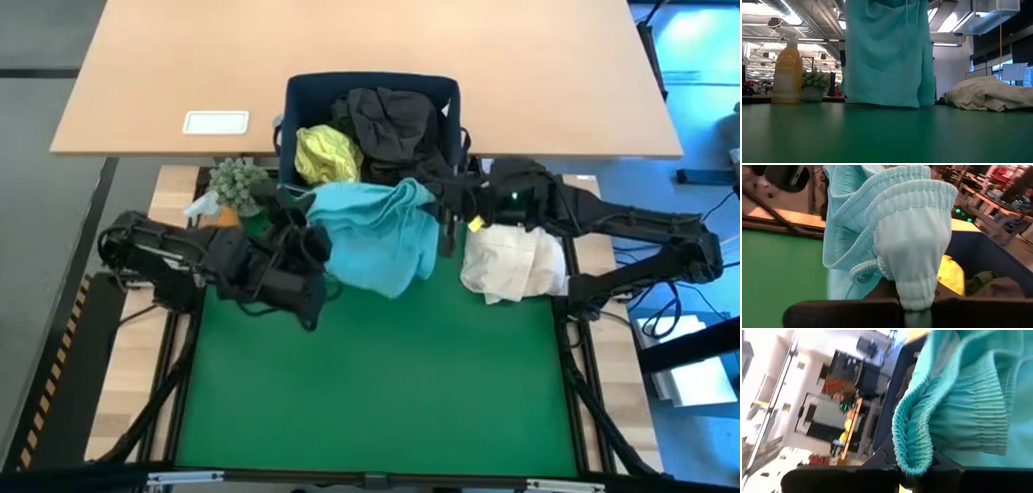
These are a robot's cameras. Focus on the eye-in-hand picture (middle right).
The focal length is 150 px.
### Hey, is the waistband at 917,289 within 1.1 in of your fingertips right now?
Nope

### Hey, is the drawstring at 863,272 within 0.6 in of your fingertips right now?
Nope

